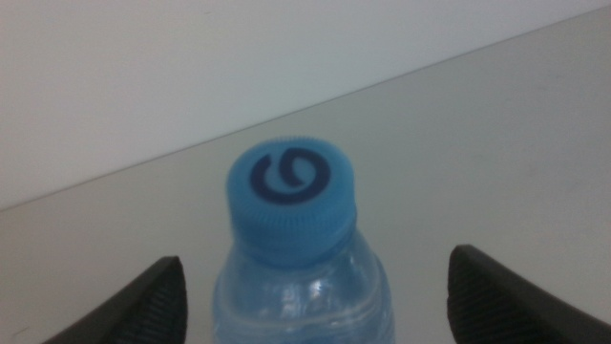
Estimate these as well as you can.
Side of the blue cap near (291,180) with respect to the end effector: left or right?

Left.

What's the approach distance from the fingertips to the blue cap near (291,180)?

21.6 cm.

